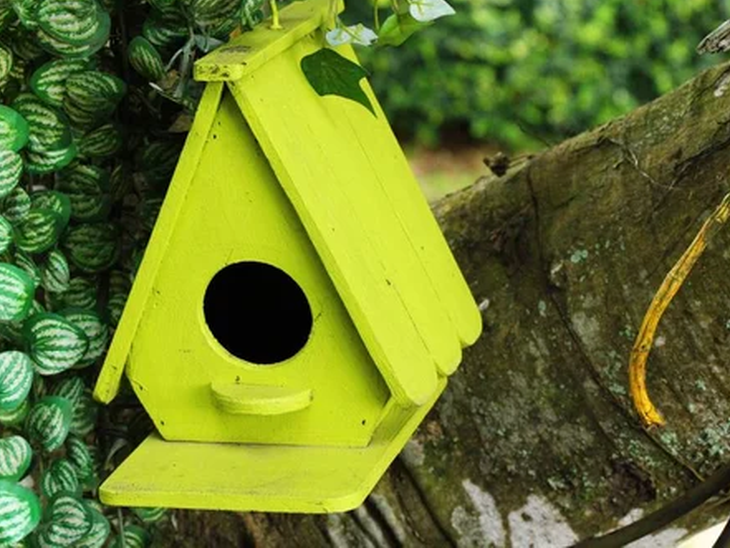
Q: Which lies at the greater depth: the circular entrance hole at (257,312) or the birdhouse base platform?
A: I'd go with the circular entrance hole.
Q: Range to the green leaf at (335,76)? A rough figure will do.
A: 0.85 meters or so.
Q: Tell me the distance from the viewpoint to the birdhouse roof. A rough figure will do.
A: That's 0.85 meters.
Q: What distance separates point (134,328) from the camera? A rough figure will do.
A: Roughly 0.85 meters.
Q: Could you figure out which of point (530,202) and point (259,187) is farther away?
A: I think point (530,202).
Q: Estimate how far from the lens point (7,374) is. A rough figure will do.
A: The depth is 0.83 meters.
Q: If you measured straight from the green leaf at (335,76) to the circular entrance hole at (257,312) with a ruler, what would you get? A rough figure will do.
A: Straight line: 0.17 meters.
